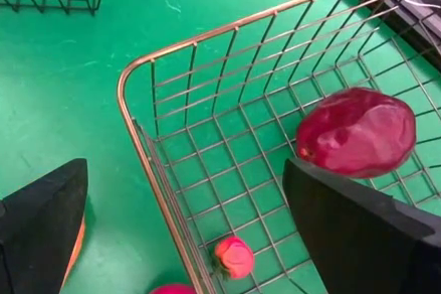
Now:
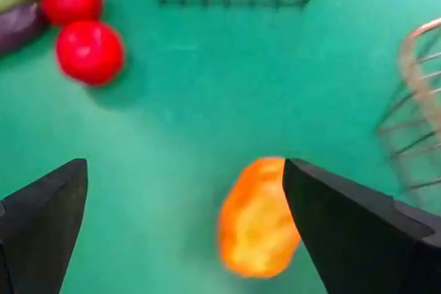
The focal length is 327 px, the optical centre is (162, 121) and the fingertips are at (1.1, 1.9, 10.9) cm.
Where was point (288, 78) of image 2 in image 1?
[78, 91]
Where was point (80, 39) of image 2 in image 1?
out of view
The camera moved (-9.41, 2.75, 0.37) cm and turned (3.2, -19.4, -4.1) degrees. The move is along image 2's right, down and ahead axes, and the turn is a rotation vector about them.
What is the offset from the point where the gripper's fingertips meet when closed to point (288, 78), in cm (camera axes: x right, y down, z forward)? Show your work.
In image 1: (78, 91)
Lens distortion: small
Corrected for the turn = (78, 91) rotated by (-3.2, 19.4, 4.1) degrees = (192, 108)
Parallax in x = 192 - 288 = -96 px
Pixels from centre = 192 - 162 = 30 px
Depth = (focal length × move right - pixels from centre × move ahead) / parallax = (327 × (-9.41) - 30 × 0.37) / (-96) = (-3077.07 - 11.1) / (-96) = -3088.17 / (-96) = 32.2 cm
Right of the camera = (x - centre x) × depth / focal length = (288 - 162) × 32.2 / 327 = 12.4 cm
Down from the camera = (y - centre y) × depth / focal length = (78 - 121) × 32.2 / 327 = -4.2 cm
From the fingertips = (right, down, depth) - fingertips = (12.4, -4.2, 32.2) - (1.1, 1.9, 10.9) = (11.3, -6.1, 21.3) cm
Is that point where the fingertips would close? no
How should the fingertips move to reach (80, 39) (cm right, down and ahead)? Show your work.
In image 1: out of view, so can't triangulate
Depth ≈ 31.6 cm
Right of the camera = (x - centre x) × depth / focal length = (80 - 162) × 31.6 / 327 = -7.9 cm
Down from the camera = (y - centre y) × depth / focal length = (39 - 121) × 31.6 / 327 = -7.9 cm
From the fingertips = (right, down, depth) - fingertips = (-7.9, -7.9, 31.6) - (1.1, 1.9, 10.9) = (-9.0, -9.8, 20.7) cm
Is that point where the fingertips would close? no
